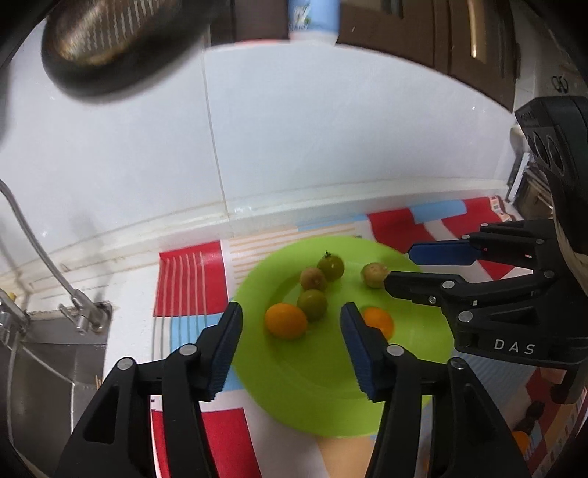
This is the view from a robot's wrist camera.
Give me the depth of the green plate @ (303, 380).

16.4 centimetres

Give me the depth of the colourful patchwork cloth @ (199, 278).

24.5 centimetres

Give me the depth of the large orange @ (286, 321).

18.2 centimetres

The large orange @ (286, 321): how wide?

3.7 centimetres

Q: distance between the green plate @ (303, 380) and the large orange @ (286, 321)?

5.3 centimetres

